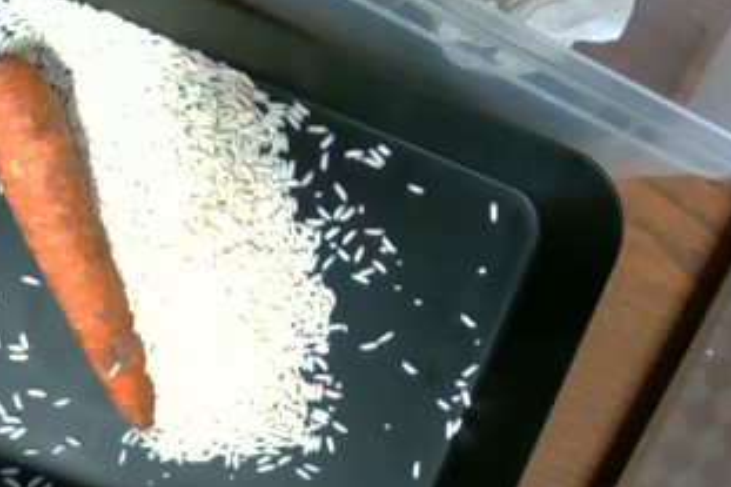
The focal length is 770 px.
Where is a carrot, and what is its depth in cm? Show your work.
Position in the image: (15, 107)
Endpoints: (35, 257), (103, 230)
Apparent span = √((103 - 35)² + (257 - 230)²) = 73 px
Physical span ≈ 2.4 cm
Distance from the camera = focal length · physical span / apparent span = 770 · 2.4 / 73 = 25.3 cm
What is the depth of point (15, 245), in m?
0.266
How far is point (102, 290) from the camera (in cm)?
25.4
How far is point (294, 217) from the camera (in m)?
0.271
